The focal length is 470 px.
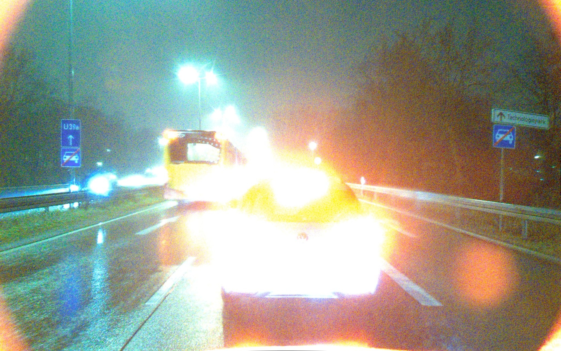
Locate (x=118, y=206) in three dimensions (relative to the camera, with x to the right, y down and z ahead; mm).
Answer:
(-6813, 1320, 19271)

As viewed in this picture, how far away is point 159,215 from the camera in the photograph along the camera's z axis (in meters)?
16.7

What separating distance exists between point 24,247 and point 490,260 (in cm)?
880

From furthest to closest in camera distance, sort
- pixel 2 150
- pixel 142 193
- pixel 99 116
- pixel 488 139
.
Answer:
pixel 2 150, pixel 142 193, pixel 99 116, pixel 488 139

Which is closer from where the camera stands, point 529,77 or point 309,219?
point 309,219

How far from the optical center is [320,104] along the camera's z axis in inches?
185

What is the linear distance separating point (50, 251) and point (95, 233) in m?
2.62

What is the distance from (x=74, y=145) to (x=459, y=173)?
67.1 ft

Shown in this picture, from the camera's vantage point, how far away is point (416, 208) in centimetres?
1953

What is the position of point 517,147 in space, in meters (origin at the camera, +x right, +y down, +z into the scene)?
(6.40, -0.65, 12.98)

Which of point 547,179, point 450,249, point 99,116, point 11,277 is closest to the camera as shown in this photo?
point 11,277

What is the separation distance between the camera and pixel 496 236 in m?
11.5

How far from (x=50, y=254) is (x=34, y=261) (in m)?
0.82

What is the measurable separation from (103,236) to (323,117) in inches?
316

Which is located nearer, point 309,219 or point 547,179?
point 309,219

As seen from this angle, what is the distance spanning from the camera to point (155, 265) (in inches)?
305

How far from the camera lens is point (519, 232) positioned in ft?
41.0

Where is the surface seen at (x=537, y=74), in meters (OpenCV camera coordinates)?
(12.28, -4.54, 22.98)

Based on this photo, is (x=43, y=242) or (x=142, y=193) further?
(x=142, y=193)

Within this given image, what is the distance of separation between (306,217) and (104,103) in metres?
13.2

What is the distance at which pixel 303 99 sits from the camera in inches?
191

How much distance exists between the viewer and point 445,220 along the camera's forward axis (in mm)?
14920

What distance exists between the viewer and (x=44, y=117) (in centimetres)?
1546
